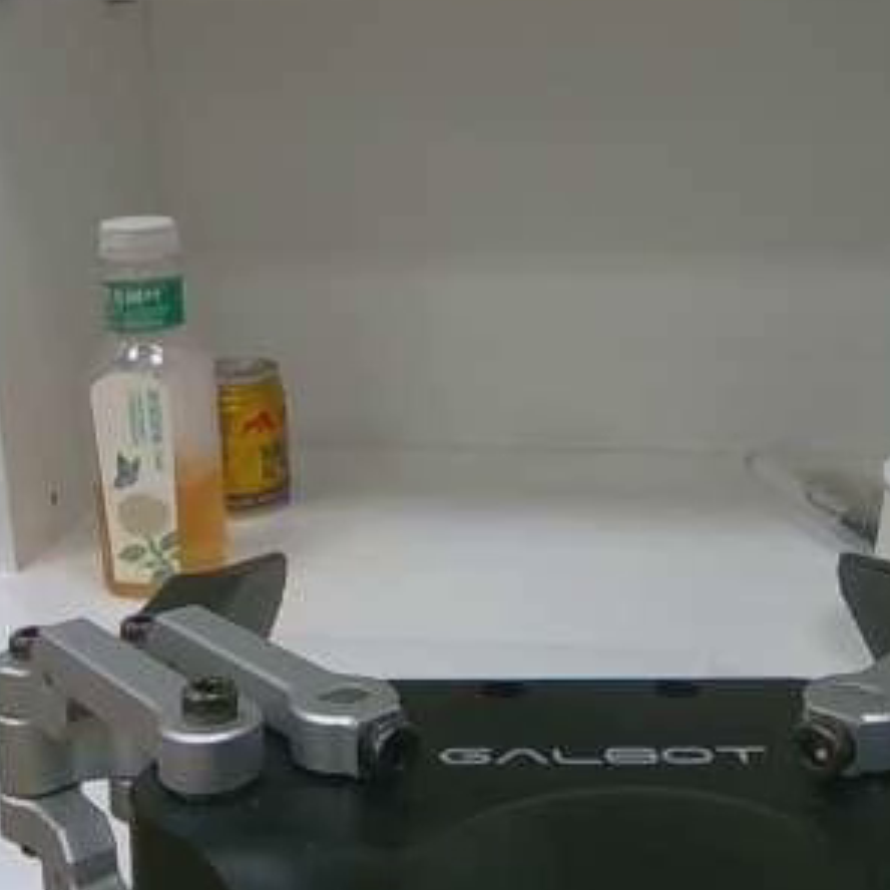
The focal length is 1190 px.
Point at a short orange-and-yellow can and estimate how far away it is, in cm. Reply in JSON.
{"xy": [251, 437], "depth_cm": 74.3}
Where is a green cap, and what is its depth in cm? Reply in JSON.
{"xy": [139, 242], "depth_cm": 61.5}
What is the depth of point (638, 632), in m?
0.598
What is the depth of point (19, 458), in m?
0.681
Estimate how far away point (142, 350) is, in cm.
62.1
